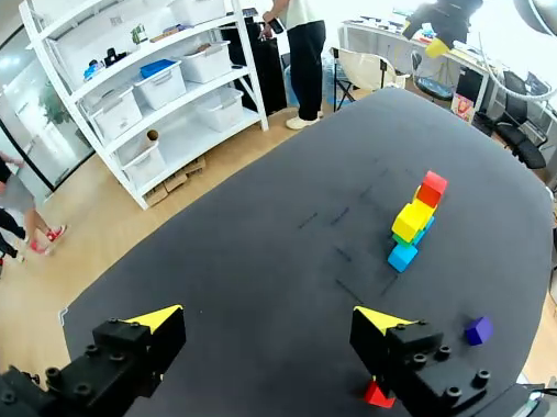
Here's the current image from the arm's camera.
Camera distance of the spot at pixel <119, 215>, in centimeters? 144.8
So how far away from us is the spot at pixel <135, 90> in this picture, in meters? 1.070
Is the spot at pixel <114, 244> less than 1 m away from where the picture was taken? no
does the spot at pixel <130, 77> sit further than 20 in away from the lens yes
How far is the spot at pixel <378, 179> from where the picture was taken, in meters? 0.407
